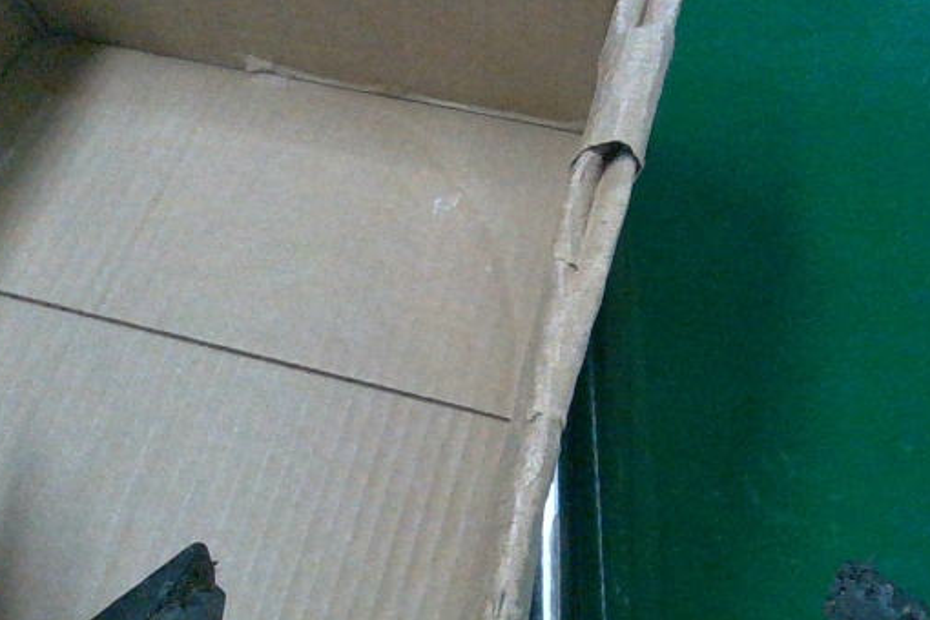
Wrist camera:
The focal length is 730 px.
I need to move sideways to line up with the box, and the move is 11.6 centimetres to the left.
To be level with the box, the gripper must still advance 22.1 centimetres.
